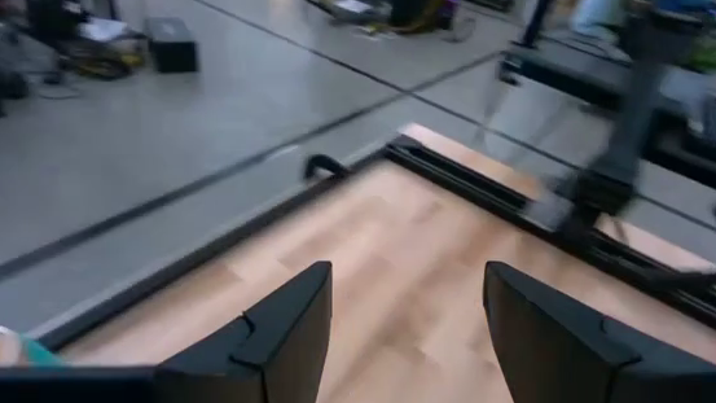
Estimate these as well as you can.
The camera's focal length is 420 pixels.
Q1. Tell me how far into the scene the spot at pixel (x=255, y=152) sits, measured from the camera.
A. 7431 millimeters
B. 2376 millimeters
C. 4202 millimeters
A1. B.

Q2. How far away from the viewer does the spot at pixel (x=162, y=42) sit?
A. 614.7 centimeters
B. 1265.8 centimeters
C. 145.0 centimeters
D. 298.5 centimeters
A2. D.

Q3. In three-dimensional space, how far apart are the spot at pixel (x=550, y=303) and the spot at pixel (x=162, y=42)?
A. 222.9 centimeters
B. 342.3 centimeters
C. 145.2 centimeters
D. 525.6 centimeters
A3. B.

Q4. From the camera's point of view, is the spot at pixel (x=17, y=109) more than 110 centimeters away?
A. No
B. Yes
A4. B.

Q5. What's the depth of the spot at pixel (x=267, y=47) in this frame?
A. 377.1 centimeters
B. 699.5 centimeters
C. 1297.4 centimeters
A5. A.

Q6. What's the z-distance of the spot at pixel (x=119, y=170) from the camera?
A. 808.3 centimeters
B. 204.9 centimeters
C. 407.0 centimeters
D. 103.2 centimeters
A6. B.

